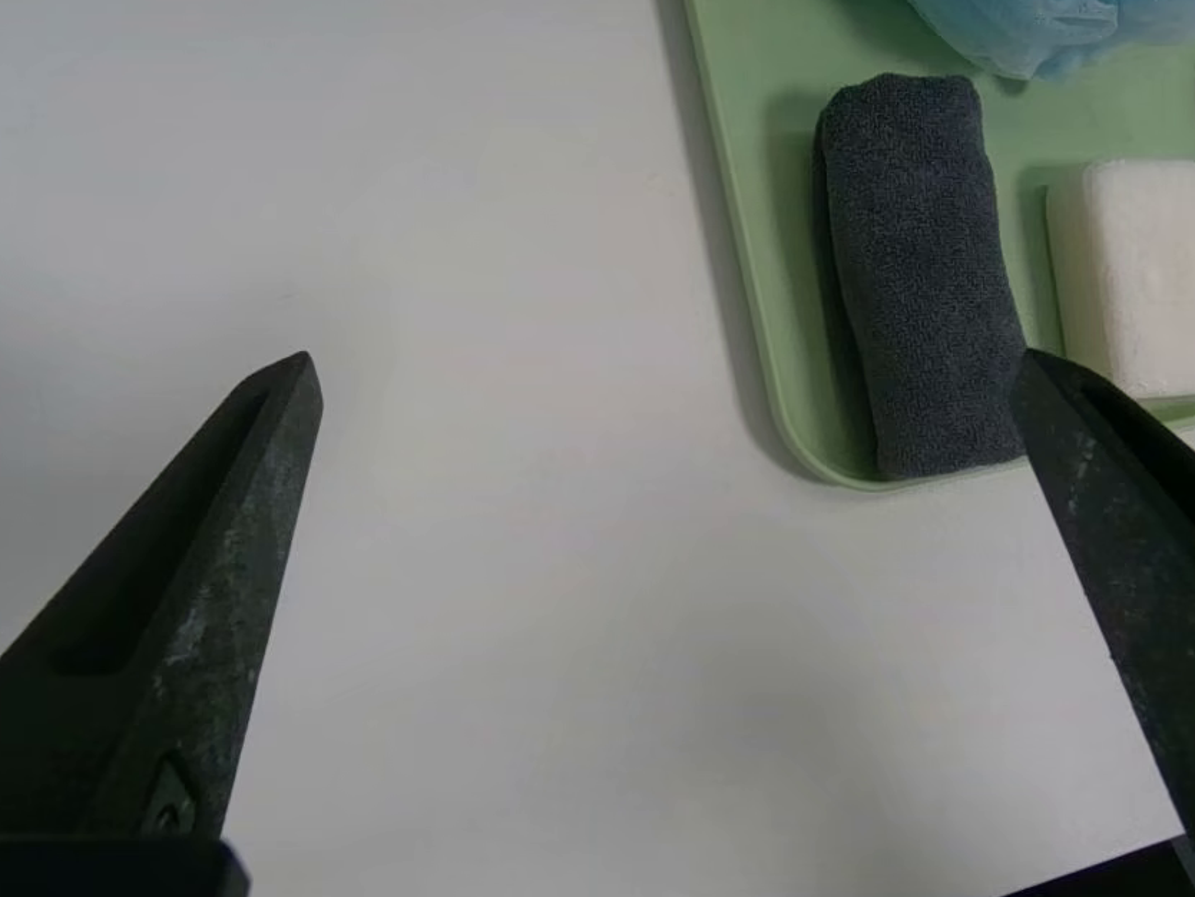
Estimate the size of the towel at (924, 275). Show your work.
Real size ≈ 12.6 cm
Opposite edges: (886, 75), (961, 469)
Size in the image = √((961 - 886)² + (469 - 75)²) = 401 px
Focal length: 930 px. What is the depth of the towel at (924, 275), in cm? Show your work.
Depth = focal length × real size / size in the image = 930 × 12.6 / 401 = 29.2 cm
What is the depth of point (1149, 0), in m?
0.27
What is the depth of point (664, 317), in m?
0.31
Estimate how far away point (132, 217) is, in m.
0.28
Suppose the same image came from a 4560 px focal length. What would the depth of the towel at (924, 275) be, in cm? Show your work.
Depth = focal length × real size / size in the image = 4560 × 12.6 / 401 = 143.3 cm
